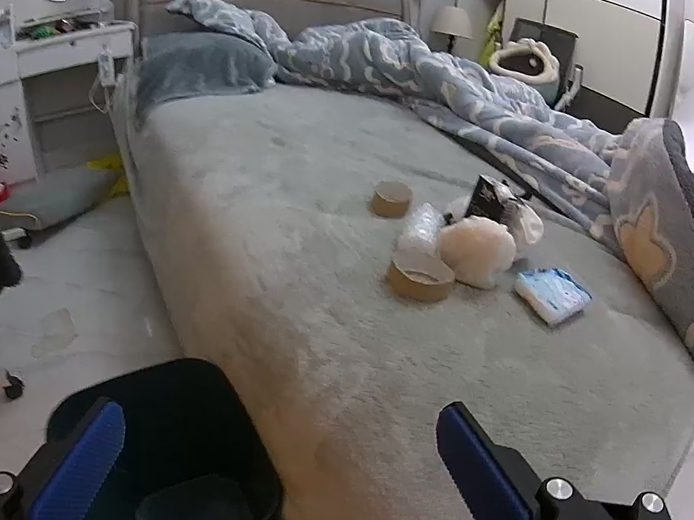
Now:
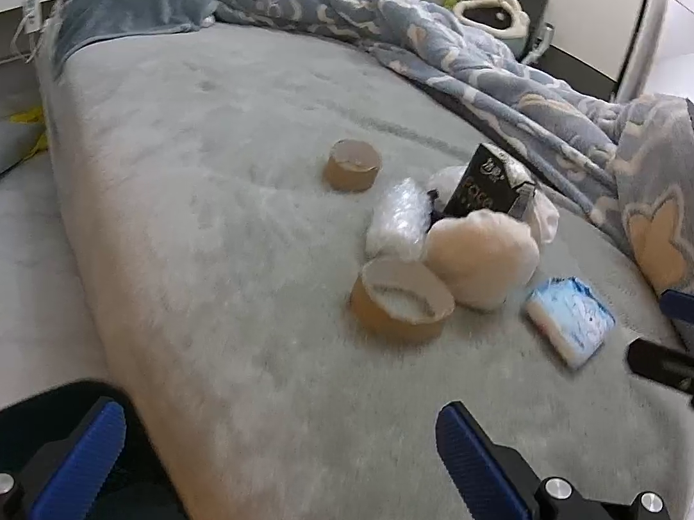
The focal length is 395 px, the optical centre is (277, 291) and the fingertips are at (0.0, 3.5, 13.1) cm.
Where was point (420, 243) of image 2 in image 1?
[433, 243]
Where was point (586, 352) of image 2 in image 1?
[561, 314]
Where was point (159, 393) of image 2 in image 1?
[257, 340]
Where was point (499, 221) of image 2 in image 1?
[482, 221]
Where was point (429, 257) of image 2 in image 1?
[438, 251]
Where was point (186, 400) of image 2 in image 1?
[277, 339]
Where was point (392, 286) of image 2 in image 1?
[414, 269]
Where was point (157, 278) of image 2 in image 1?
[255, 270]
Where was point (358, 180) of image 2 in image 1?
[396, 210]
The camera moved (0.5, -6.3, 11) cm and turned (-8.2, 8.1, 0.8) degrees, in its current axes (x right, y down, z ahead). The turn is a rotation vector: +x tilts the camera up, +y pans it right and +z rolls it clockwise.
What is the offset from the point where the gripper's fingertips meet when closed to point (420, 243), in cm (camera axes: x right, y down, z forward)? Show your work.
Match in image 1: (433, 243)
Lens distortion: small
Corrected for the turn = (433, 243) rotated by (8.2, -8.1, -0.8) degrees = (374, 186)
Parallax in y = 186 − 243 = -57 px
Pixels from centre = 186 − 291 = -105 px
Depth = (focal length × move down − pixels from centre × move ahead) ÷ parallax = (395 × (-6.3) − (-105) × 11) ÷ (-57) = (-2488.5 − (-1155)) ÷ (-57) = -1333.5 ÷ (-57) = 23.4 cm
Right of the camera ≈ 8.9 cm
Down from the camera ≈ -3.0 cm
From the fingertips = (right, down, depth) − fingertips = (8.9, -3.0, 23.4) − (0.0, 3.5, 13.1) = (8.9, -6.5, 10.3) cm
Between the fingers? no
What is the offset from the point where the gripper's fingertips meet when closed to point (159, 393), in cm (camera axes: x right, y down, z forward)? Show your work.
Match in image 1: (257, 340)
Lens distortion: small
Corrected for the turn = (257, 340) rotated by (8.2, -8.1, -0.8) degrees = (201, 284)
Parallax in y = 284 − 393 = -109 px
Pixels from centre = 284 − 291 = -7 px
Depth = (focal length × move down − pixels from centre × move ahead) ÷ parallax = (395 × (-6.3) − (-7) × 11) ÷ (-109) = (-2488.5 − (-77)) ÷ (-109) = -2411.5 ÷ (-109) = 22.1 cm
Right of the camera ≈ -6.9 cm
Down from the camera ≈ 6.0 cm
From the fingertips = (right, down, depth) − fingertips = (-6.9, 6.0, 22.1) − (0.0, 3.5, 13.1) = (-6.9, 2.5, 9.0) cm
Between the fingers? no
